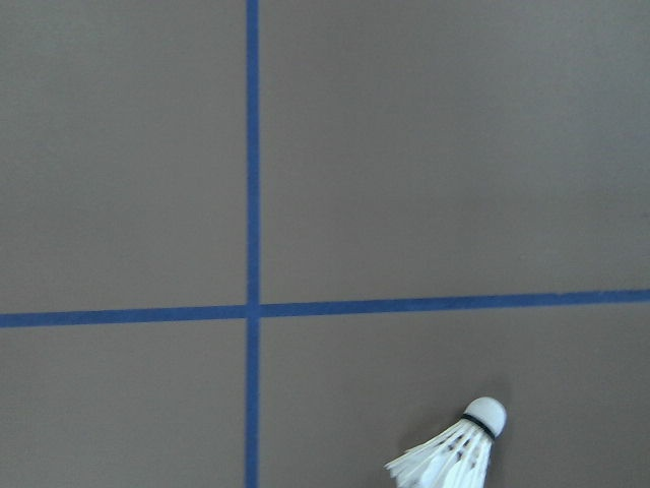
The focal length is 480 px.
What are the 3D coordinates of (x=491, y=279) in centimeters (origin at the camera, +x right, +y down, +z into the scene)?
(13.0, 2.1, 37.2)

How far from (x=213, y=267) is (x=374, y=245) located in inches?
4.93

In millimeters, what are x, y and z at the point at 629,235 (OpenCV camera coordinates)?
(241, -14, 378)

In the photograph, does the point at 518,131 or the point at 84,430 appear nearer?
the point at 84,430

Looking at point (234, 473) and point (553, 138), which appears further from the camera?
point (553, 138)

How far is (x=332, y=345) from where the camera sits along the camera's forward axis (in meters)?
0.364

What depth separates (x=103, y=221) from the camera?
370 mm

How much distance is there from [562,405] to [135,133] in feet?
1.284

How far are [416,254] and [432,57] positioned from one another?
0.531 feet

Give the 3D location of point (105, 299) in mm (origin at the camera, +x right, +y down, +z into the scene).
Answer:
(-167, 36, 364)

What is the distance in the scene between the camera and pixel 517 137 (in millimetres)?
384

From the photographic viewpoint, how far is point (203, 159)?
1.236 feet

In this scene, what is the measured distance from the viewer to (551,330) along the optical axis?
36.9 centimetres

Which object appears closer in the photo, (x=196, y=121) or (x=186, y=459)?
(x=186, y=459)

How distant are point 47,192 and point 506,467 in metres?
0.409

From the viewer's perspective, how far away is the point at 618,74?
1.283 ft

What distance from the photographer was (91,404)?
1.166 feet

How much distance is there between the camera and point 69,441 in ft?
1.155

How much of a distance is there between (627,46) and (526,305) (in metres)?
0.233

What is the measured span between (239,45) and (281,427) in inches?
11.88

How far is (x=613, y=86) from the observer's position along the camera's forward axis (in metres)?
0.390
